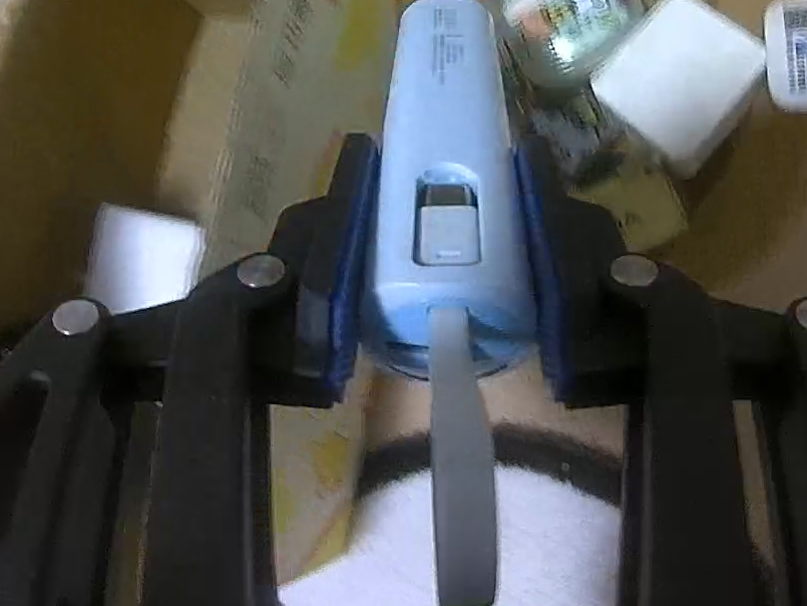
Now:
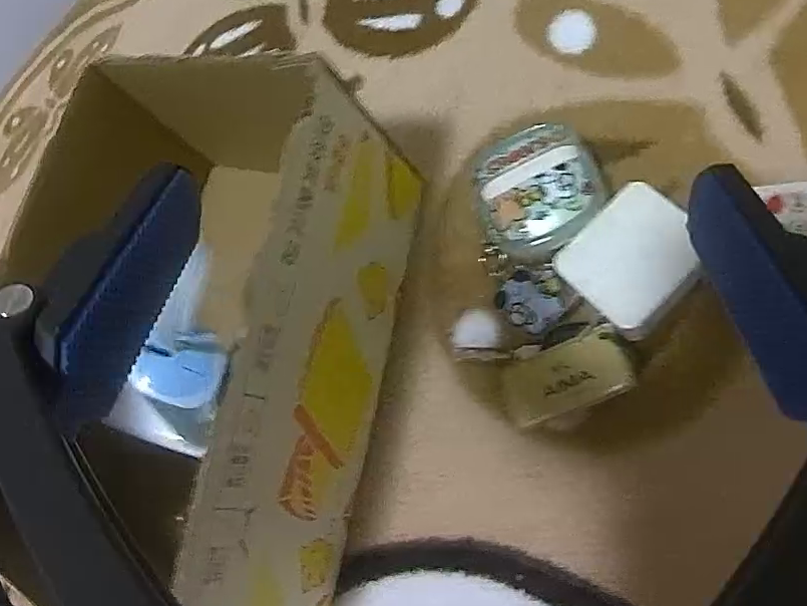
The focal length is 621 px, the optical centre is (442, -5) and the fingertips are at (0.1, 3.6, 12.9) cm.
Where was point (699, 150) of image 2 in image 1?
out of view
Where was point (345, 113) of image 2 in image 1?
out of view
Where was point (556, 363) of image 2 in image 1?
[596, 204]
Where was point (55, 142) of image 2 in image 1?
out of view
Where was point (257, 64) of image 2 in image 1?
out of view
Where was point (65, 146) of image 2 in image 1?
out of view
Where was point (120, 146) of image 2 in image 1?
out of view
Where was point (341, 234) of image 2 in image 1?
[343, 54]
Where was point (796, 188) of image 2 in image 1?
out of view
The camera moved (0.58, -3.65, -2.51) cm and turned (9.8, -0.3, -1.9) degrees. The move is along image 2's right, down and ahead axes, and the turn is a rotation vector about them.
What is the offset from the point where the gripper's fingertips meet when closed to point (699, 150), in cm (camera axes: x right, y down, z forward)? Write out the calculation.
Match in image 1: out of view, so can't triangulate
Depth by eye ≈ 24.6 cm
Right of the camera ≈ 11.1 cm
Down from the camera ≈ 6.7 cm
From the fingertips = (right, down, depth) - fingertips = (11.1, 6.7, 24.6) - (0.1, 3.6, 12.9) = (11.0, 3.1, 11.7) cm
Between the fingers? no
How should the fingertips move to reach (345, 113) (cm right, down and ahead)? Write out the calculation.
Match in image 1: out of view, so can't triangulate
Depth by eye ≈ 22.5 cm
Right of the camera ≈ -3.6 cm
Down from the camera ≈ 4.4 cm
From the fingertips = (right, down, depth) - fingertips = (-3.6, 4.4, 22.5) - (0.1, 3.6, 12.9) = (-3.7, 0.8, 9.6) cm
Between the fingers? no
